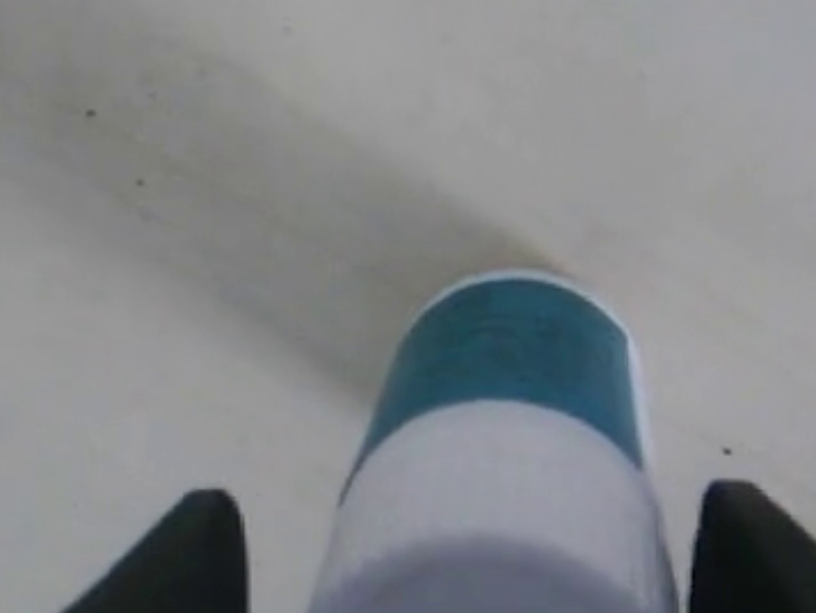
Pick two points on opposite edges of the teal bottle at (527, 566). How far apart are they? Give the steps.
True span ≈ 3.4 cm
Edges: (335, 518), (674, 603)
Span in pixels = √((674 - 335)² + (603 - 518)²) = 349 px
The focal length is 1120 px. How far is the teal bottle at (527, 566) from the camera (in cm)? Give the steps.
Depth = focal length × true span / span in pixels = 1120 × 3.4 / 349 = 10.9 cm
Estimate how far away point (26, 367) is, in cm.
17.9
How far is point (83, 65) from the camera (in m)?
0.164
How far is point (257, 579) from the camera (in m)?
0.187
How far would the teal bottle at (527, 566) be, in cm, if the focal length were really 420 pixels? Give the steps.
Depth = focal length × true span / span in pixels = 420 × 3.4 / 349 = 4.1 cm
